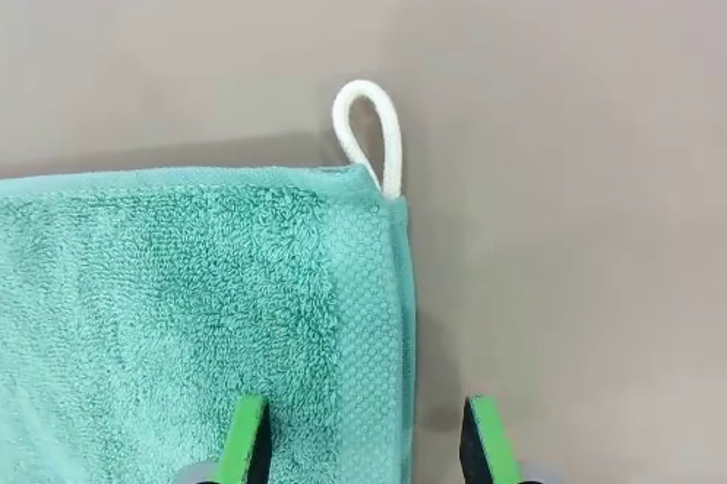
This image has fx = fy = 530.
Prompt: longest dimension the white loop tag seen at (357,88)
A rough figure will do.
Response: 0.03 m

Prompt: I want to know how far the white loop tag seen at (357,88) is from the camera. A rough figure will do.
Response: 0.14 m

